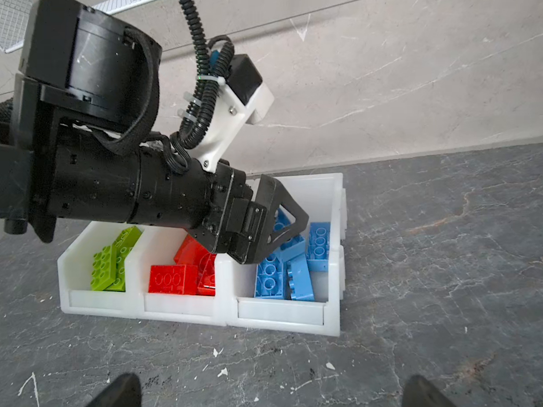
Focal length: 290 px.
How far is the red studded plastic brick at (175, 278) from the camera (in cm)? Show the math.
Physical size ≈ 6.0 cm
Edge pixels: (149, 277), (197, 280)
Apparent size = √((197 - 149)² + (280 - 277)²) = 48 px
Depth = focal length × physical size / apparent size = 290 × 6.0 / 48 = 36.2 cm
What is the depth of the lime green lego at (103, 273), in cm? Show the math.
Physical size ≈ 6.3 cm
Edge pixels: (102, 290), (107, 245)
Apparent size = √((107 - 102)² + (290 - 245)²) = 45 px
Depth = focal length × physical size / apparent size = 290 × 6.3 / 45 = 40.6 cm
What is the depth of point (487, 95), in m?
0.458
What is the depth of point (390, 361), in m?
0.280
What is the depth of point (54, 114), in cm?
16.6
